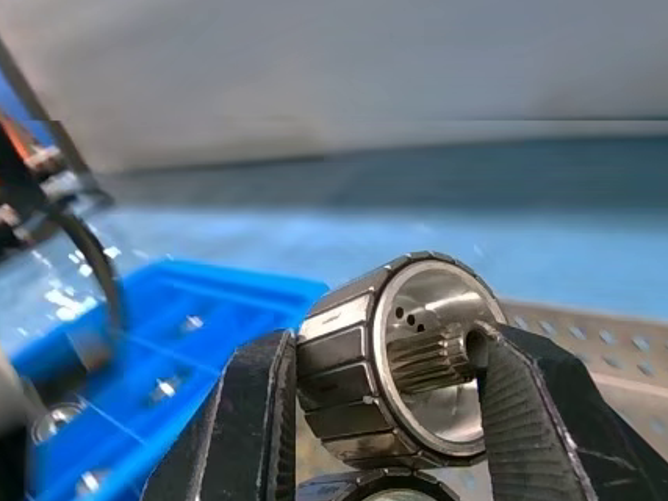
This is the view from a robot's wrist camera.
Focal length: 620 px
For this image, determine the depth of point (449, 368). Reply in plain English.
The camera is separated from point (449, 368) by 10.1 centimetres.
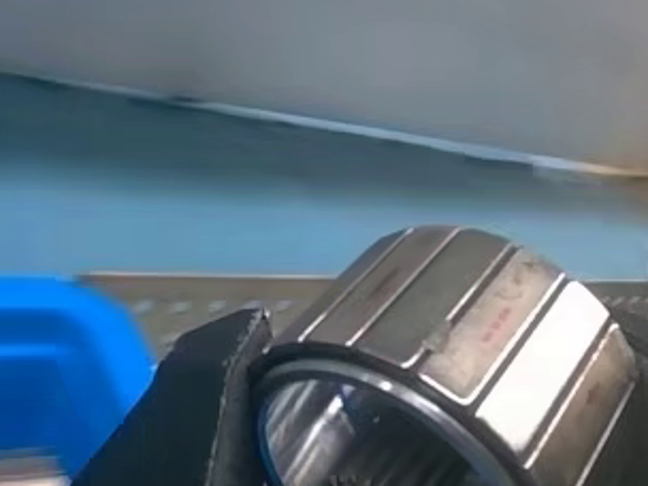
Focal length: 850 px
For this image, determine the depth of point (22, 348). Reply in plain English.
The camera is separated from point (22, 348) by 22.2 centimetres.
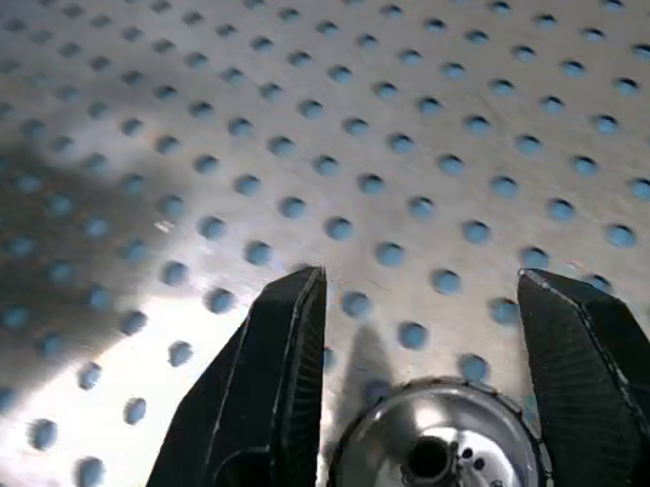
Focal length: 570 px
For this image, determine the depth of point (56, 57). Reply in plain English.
The camera is separated from point (56, 57) by 20.0 centimetres.
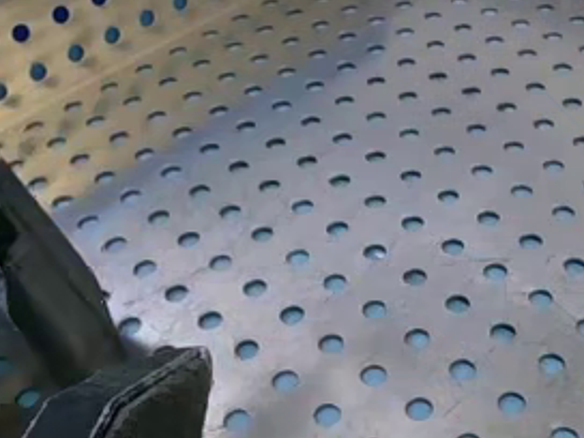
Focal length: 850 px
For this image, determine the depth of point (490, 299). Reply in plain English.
The camera is separated from point (490, 299) by 21.5 centimetres.
